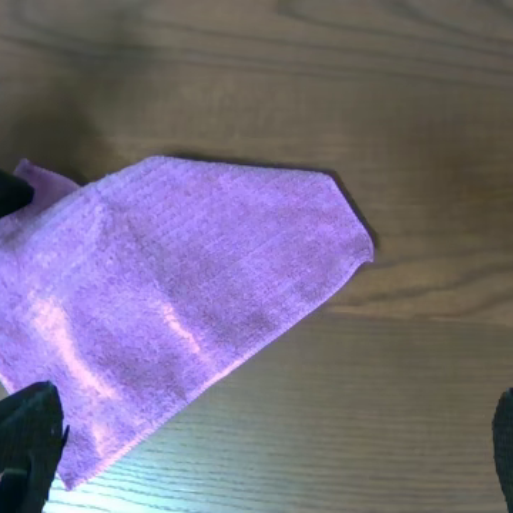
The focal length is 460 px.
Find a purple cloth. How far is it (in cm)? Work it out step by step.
Position in the image: (130, 285)
Endpoints: (87, 186), (229, 372)
Apparent size = √((229 − 87)² + (372 − 186)²) = 234 px
Actual size ≈ 16.8 cm
Depth = focal length × actual size / apparent size = 460 × 16.8 / 234 = 33.0 cm
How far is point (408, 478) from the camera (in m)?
0.317
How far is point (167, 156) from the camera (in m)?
0.373
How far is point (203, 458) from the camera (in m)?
0.326
